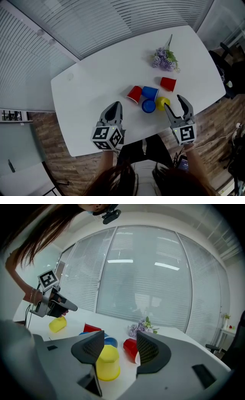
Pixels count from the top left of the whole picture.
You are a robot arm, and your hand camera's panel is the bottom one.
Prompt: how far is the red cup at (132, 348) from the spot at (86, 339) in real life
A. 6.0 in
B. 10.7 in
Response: A

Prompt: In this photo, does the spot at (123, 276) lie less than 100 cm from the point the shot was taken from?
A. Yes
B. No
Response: A

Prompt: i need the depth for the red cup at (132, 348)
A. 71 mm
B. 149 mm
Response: B

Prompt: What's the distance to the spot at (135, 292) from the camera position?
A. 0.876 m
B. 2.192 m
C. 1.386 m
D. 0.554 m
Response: D

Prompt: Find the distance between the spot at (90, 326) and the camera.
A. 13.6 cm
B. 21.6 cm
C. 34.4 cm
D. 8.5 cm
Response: B

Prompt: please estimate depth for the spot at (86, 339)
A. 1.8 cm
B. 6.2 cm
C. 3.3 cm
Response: B

